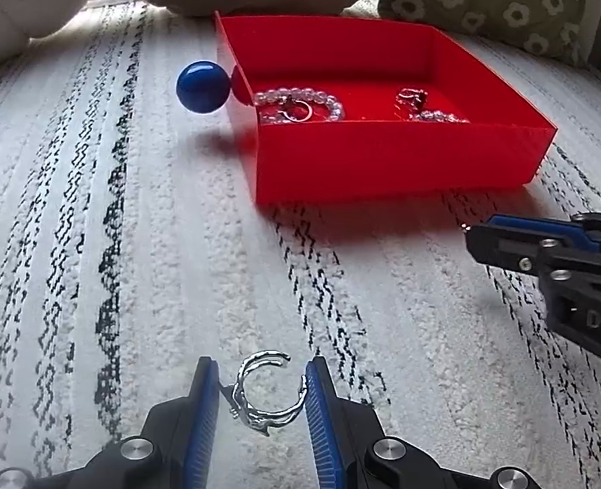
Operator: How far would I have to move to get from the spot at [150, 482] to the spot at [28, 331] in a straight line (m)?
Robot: 0.132 m
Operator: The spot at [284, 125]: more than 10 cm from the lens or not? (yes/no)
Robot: yes
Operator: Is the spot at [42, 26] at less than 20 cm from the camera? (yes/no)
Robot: no
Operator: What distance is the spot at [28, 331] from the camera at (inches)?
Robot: 6.2 in
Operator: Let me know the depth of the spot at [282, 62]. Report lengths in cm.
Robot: 32.6 cm
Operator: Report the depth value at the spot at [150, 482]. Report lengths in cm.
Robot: 6.5 cm
